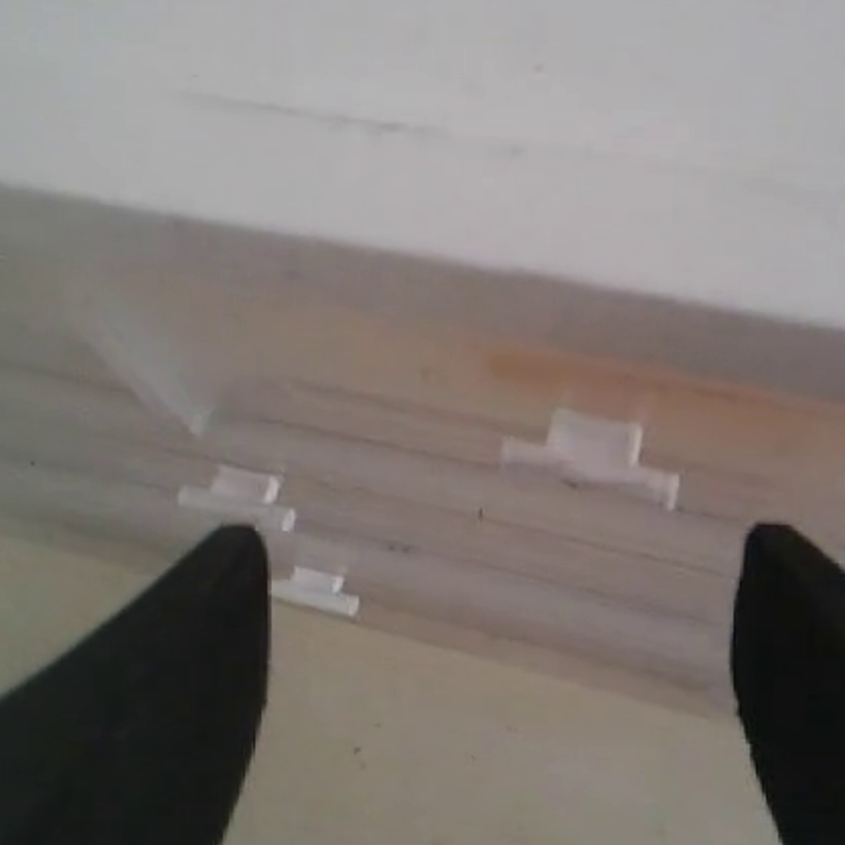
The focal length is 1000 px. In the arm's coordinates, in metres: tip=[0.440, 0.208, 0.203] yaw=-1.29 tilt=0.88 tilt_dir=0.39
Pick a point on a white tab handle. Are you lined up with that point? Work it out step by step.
White tab handle: pixel (592, 452)
Where the gripper would land if it went straight down: (582, 778)
Gap right in the picture: about 0.011 m
Gap up in the picture: about 0.030 m
Picture right, in the arm's axes = (cos(yaw), sin(yaw)) = (cos(-1.29), sin(-1.29)) = (0.277, -0.961)
Picture up, in the arm's axes = (-sin(yaw), cos(yaw)) = (0.961, 0.277)
Move = gap right * picture right + gap up * picture up = 0.011 * (0.277, -0.961) + 0.030 * (0.961, 0.277) = (0.032, -0.002) m
New position = tip + move = (0.440, 0.208) + (0.032, -0.002) = (0.472, 0.206) m
Distance to move = sqrt(0.032^2 + (-0.002)^2) = 0.032 m
Lined up (within 0.02 m)? 0.032 >= 0.02, so no
